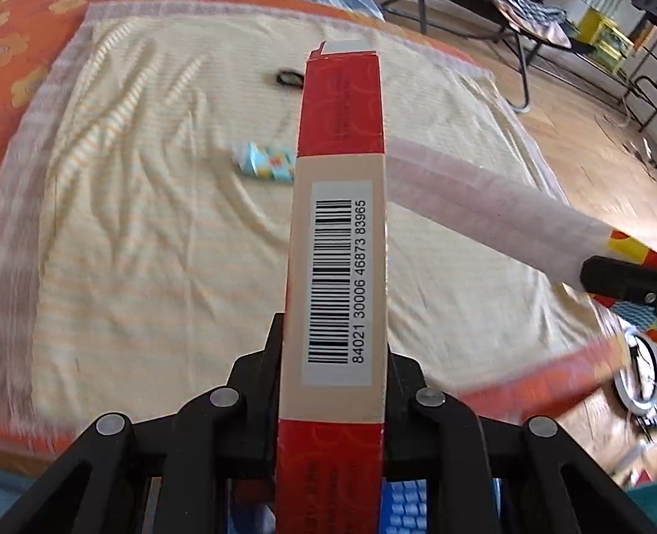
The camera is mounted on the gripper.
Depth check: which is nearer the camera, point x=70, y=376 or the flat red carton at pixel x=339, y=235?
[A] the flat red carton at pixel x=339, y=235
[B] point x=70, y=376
A
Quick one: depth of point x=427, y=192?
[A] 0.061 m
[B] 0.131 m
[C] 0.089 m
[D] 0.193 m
D
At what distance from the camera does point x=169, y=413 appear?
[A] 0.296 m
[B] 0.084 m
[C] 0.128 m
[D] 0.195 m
D
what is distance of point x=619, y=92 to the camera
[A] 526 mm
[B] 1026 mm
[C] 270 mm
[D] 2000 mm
D
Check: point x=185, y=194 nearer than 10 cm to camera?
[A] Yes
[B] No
B
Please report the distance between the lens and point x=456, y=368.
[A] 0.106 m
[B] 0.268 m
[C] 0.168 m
B
